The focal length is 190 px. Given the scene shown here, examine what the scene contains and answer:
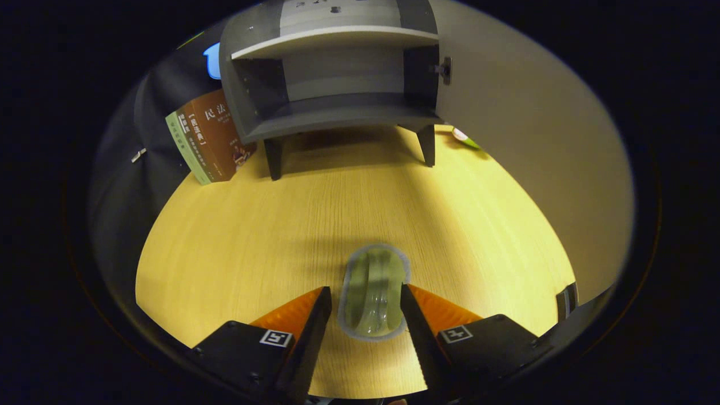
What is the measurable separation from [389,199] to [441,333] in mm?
268

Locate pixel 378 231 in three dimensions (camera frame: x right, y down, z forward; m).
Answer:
(0.027, 0.051, 0.277)

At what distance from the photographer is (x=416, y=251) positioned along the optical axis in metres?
0.248

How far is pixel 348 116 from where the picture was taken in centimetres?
29.2

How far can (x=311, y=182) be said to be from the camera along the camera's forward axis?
36.8 cm

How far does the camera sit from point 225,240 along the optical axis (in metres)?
0.290

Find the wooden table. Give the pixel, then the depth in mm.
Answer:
(251, 237), 290 mm

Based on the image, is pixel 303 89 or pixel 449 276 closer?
pixel 449 276

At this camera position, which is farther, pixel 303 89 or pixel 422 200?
pixel 303 89

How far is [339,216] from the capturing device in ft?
0.998

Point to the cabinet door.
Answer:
(537, 146)

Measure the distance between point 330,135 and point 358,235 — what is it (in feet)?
1.208

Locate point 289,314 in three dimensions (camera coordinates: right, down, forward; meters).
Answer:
(-0.047, 0.082, 0.095)

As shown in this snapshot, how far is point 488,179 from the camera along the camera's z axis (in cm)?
33.5

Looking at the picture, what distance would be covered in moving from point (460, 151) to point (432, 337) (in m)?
0.466

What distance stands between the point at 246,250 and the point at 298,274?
117mm

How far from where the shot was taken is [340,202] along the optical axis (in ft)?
1.064

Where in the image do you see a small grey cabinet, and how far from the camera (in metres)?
(337, 111), 0.322 metres

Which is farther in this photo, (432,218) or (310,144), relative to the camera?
(310,144)

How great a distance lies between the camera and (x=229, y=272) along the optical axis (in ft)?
0.802
